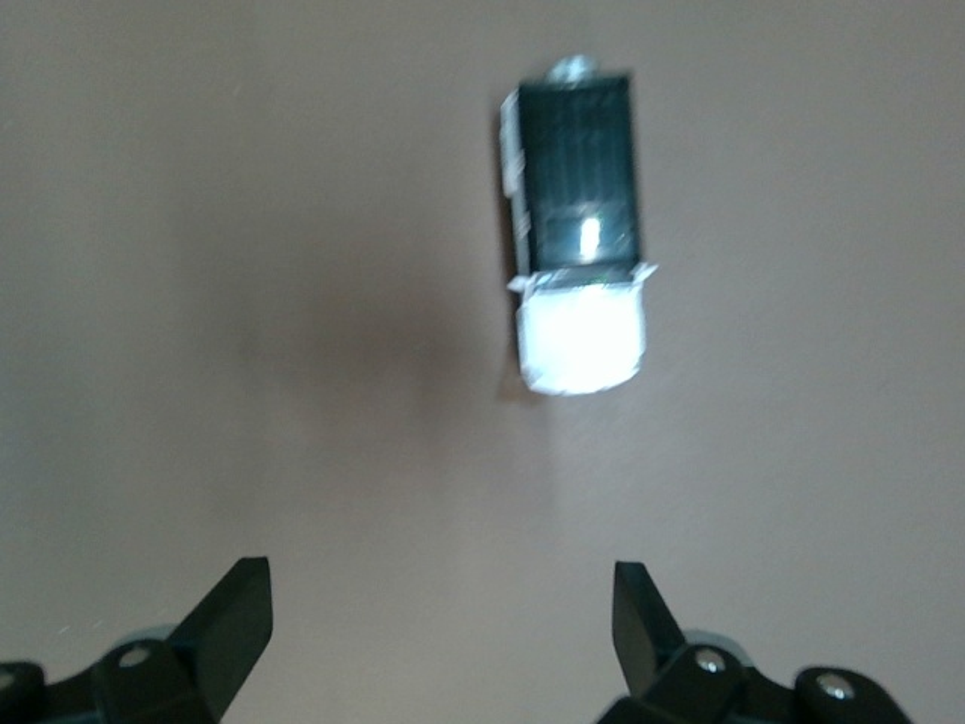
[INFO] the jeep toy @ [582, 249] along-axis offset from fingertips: 7 centimetres
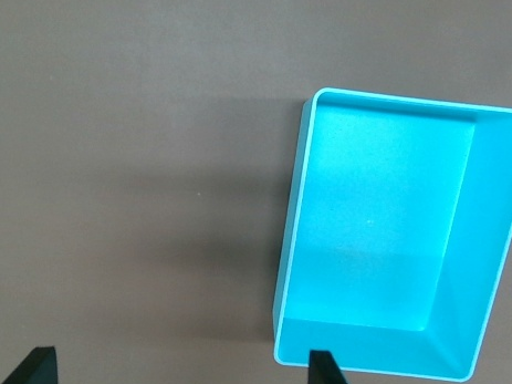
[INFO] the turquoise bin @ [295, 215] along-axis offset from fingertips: 31 centimetres
